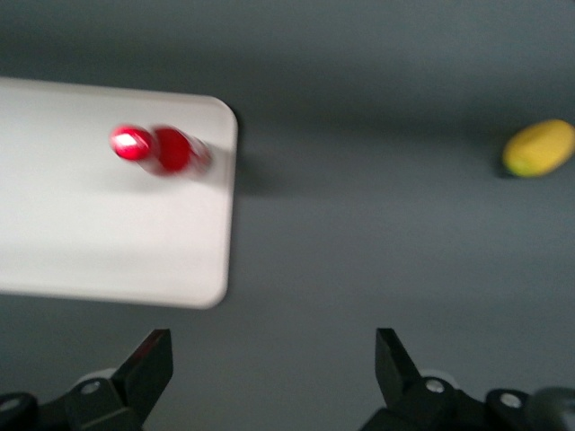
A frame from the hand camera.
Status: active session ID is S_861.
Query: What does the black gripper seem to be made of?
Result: It looks like black plastic or metal, with metal screws.
Query: Camera-to-surface at (433, 408) range (inches)? Reply in plain English.
Result: Estimated at 3.3 in.
Query: How far from the camera would you say the bottle at pixel (161, 148) is (inches)? Reply in plain English.
Result: It's 11.9 in away.
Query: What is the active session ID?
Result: S_861
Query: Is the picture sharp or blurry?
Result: Somewhat blurry
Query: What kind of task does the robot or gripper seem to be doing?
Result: Possibly picking up or sorting objects
